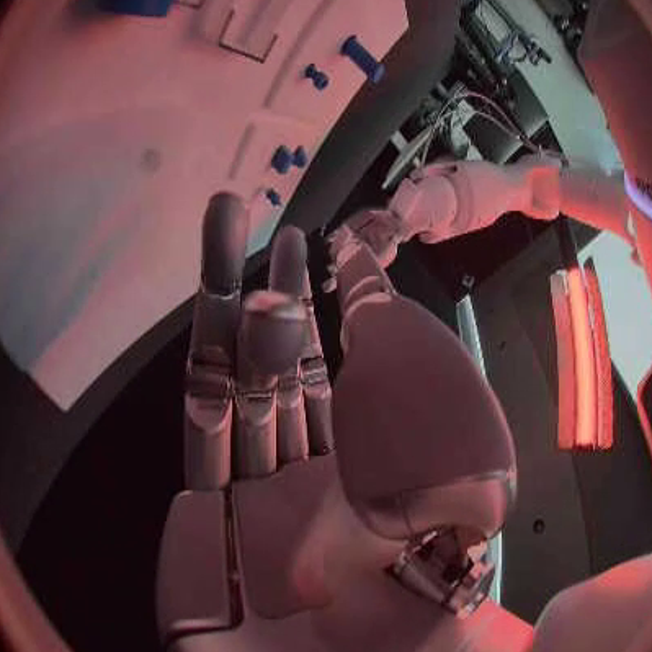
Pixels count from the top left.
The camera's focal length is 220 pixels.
Q: Please tell me the depth of point (177, 327) as seen from the camera. No need to be exact.
A: About 13 in
Q: Could you estimate how far point (280, 110) is from the camera? No need to be exact.
A: About 7 in
Q: I'm wondering how far point (177, 327) is from point (221, 170). No need to be exact.
A: About 9 in
Q: For my depth test, please say which of point (505, 201) and point (430, 108) is the farther object.
A: Point (430, 108)
